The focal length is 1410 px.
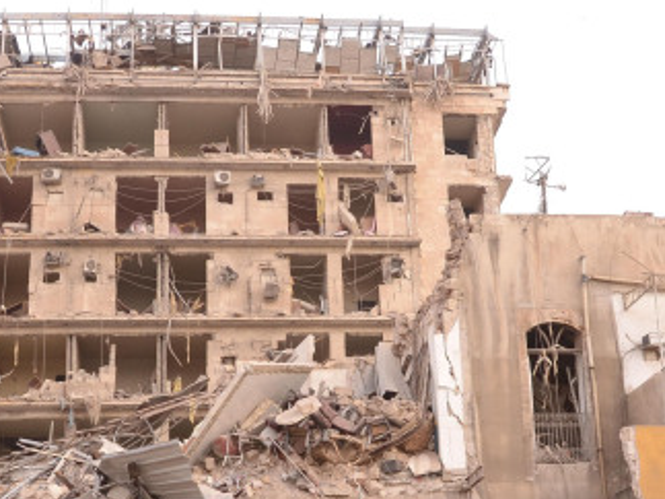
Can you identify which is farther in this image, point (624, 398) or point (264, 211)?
point (264, 211)

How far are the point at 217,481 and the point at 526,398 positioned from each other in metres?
5.98

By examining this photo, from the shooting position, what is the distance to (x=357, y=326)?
139 ft

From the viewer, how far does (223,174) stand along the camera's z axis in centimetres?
4441

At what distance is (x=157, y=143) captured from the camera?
147 ft

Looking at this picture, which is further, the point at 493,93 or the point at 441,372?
the point at 493,93

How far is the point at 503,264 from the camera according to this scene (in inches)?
1084

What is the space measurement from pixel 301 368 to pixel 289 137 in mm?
21252

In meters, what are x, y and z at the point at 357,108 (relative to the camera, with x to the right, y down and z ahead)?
(0.82, -4.71, 47.29)

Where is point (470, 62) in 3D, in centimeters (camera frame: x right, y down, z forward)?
(479, -650, 4970)

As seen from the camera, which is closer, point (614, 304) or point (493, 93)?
point (614, 304)

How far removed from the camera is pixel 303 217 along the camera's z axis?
46.7 metres

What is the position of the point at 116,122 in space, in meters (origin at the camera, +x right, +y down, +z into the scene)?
(-7.28, -4.28, 47.07)

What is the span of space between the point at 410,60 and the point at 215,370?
46.2ft

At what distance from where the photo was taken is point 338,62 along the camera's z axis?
4806 cm

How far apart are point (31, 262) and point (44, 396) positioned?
455cm

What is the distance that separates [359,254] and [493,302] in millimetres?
17493

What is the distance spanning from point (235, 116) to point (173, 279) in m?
6.14

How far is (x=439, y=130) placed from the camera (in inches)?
1869

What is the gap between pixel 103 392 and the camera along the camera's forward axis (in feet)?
131

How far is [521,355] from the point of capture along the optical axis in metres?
26.9
